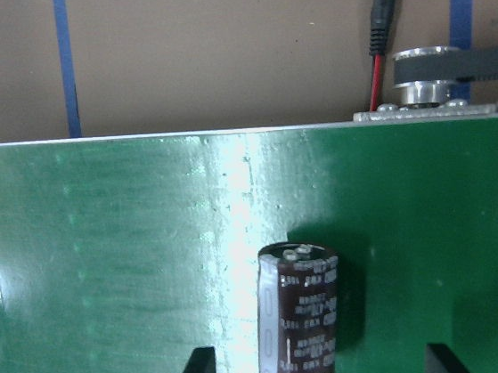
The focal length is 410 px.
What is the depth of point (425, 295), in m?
0.16
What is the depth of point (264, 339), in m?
0.15
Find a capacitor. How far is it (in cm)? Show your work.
Location: (297, 272)
Edges: (258, 318), (335, 318)
Size in pixels = 335 - 258 = 77 px
Actual size ≈ 2.9 cm
Distance from the camera = focal length * actual size / size in pixels = 410 * 2.9 / 77 = 15.4 cm
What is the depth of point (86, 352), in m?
0.22
